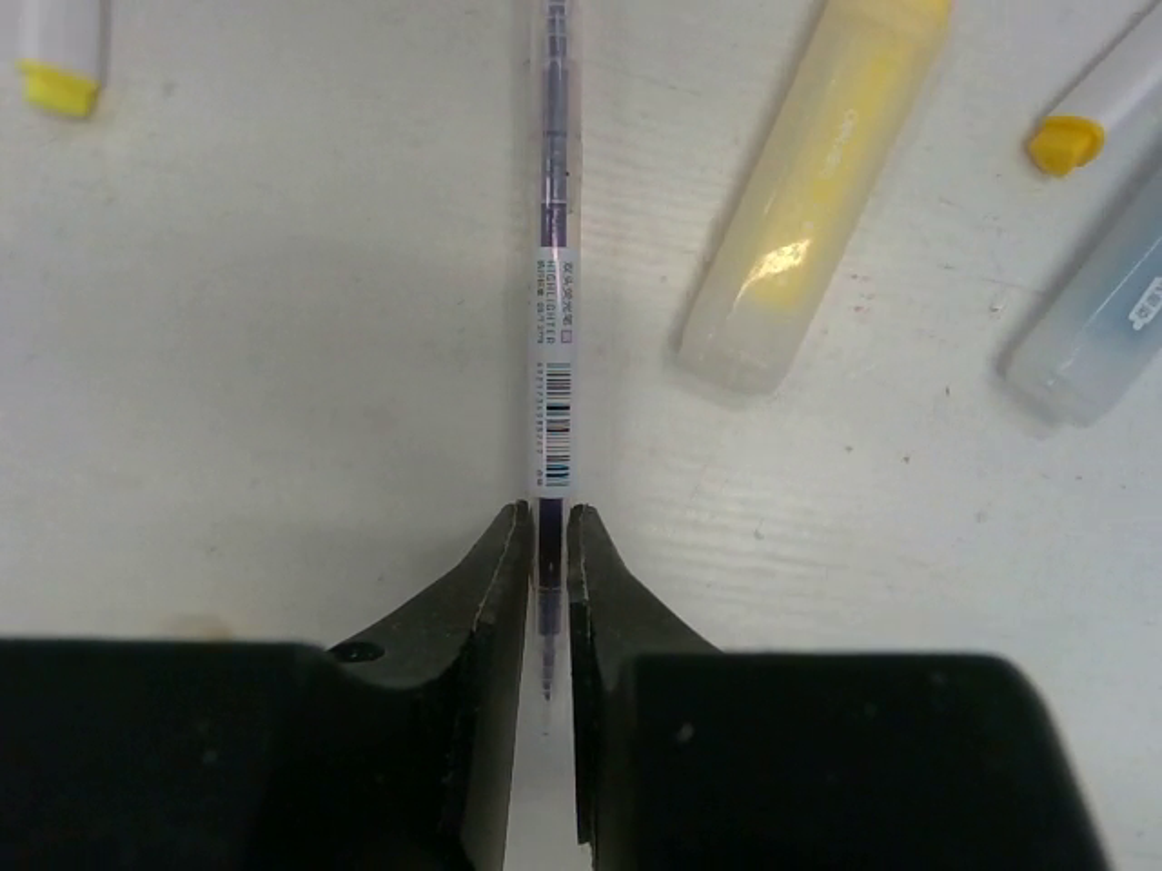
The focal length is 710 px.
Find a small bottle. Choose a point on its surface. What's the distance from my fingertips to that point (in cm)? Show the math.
Where the fingertips would meet: pixel (551, 525), depth ≈ 14.9 cm
Small bottle: pixel (874, 49), depth ≈ 13.4 cm
Forward = object depth - fingertip depth = 13.4 - 14.9 = -1.5 cm
Right of the fingertips ≈ 6.2 cm
Down from the fingertips ≈ -9.2 cm
Distance = √(forward² + right² + down²) = √((-1.5)² + 6.2² + (-9.2)²) = 11.2 cm
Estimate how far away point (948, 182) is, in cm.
15.1
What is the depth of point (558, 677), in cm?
16.2
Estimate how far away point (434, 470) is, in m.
0.157
